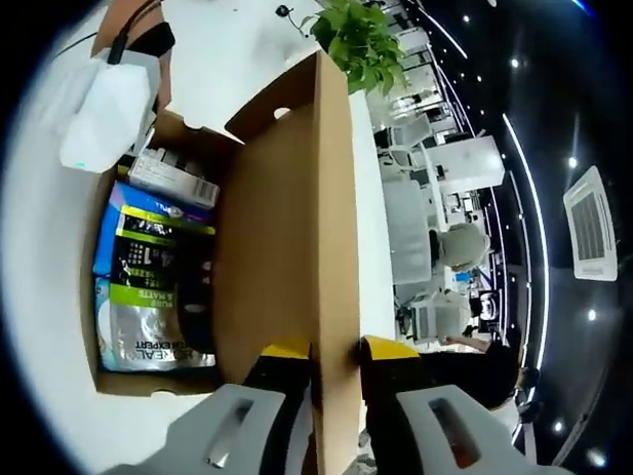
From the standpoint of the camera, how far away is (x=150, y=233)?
17.4 cm

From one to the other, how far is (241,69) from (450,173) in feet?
14.937

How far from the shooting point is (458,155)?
363.9 centimetres

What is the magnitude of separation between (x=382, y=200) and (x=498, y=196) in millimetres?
4600

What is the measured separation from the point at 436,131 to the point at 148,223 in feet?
18.476

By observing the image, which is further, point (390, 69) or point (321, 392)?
point (390, 69)

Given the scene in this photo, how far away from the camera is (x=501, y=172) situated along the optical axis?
3065 millimetres

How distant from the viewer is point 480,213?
12.494 ft

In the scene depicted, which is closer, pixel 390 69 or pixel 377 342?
pixel 377 342

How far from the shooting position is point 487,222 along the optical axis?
367.6 cm

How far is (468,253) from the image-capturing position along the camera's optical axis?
1749mm

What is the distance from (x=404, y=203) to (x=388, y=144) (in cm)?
144.5

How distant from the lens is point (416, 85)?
13.200ft

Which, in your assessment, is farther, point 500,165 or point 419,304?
point 500,165

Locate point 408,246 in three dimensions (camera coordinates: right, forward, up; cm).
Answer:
(38.3, 84.2, -3.8)

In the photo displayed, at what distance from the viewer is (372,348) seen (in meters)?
0.090

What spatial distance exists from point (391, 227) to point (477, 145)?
4.433 meters

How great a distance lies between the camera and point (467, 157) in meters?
3.512

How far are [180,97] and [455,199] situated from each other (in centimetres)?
517.6

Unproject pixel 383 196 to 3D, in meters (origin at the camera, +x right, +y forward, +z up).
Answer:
(0.276, 0.858, 0.172)

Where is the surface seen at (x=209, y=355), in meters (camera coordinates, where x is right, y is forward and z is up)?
(-0.122, 0.196, -0.132)

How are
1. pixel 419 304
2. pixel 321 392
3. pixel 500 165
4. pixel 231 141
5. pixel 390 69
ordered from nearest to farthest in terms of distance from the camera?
pixel 321 392 → pixel 231 141 → pixel 390 69 → pixel 419 304 → pixel 500 165

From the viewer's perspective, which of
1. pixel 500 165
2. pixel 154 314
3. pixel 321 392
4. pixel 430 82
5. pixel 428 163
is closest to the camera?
pixel 321 392
